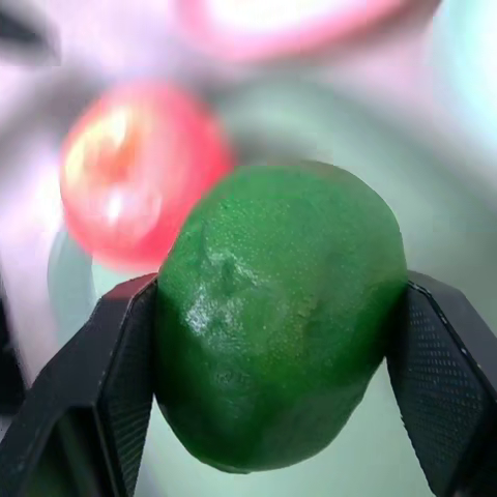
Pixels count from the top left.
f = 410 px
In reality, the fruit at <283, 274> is 4.8 cm wide.
